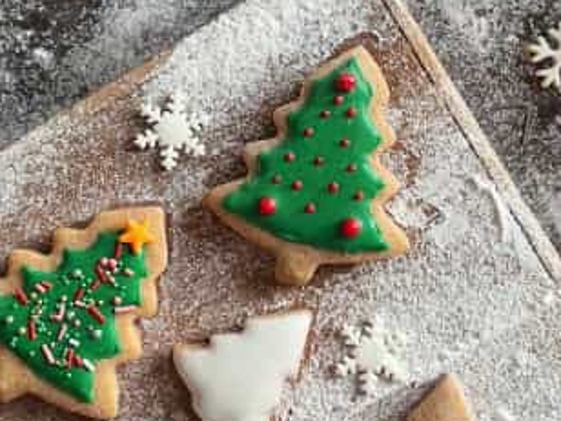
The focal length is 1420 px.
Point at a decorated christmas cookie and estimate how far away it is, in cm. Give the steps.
Location: (319, 175)
Edges: (281, 281), (367, 51)
Apparent span = √((367 − 281)² + (281 − 51)²) = 246 px
Physical span ≈ 8.4 cm
Depth = focal length × physical span / apparent span = 1420 × 8.4 / 246 = 48.5 cm
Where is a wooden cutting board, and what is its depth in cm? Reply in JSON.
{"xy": [224, 277], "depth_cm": 50.0}
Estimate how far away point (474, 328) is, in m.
0.497
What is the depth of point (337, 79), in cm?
49.1
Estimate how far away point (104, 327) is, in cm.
48.7
